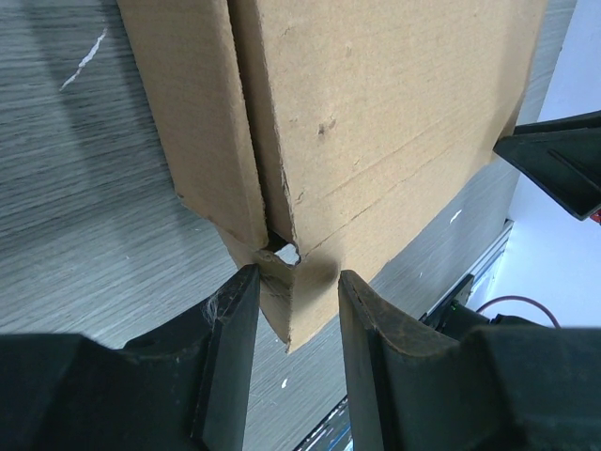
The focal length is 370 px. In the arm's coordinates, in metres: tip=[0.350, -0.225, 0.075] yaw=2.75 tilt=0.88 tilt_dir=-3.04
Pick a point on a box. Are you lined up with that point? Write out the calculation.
Box: at (376, 123)
Spot straight below the gripper: (295, 268)
Gap right in the picture: about 0.033 m
Gap up in the picture: about 0.055 m
Picture right, in the arm's axes = (cos(yaw), sin(yaw)) = (cos(2.75), sin(2.75)) = (-0.924, 0.382)
Picture up, in the arm's axes = (-sin(yaw), cos(yaw)) = (-0.382, -0.924)
Move = gap right * picture right + gap up * picture up = 0.033 * (-0.924, 0.382) + 0.055 * (-0.382, -0.924) = (-0.052, -0.038) m
Target = tip + move = (0.350, -0.225) + (-0.052, -0.038) = (0.298, -0.263) m
Length of the move = sqrt((-0.052)^2 + (-0.038)^2) = 0.064 m
Lined up (within 0.02 m)? 0.064 >= 0.02, so no
